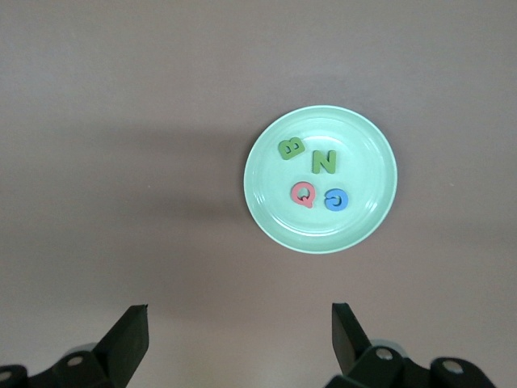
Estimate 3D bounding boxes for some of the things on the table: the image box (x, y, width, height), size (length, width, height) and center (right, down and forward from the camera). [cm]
- mint green plate: [244, 106, 153, 148]; [19.1, 19.0, 2.1]; [8.1, -1.6, 41.7] cm

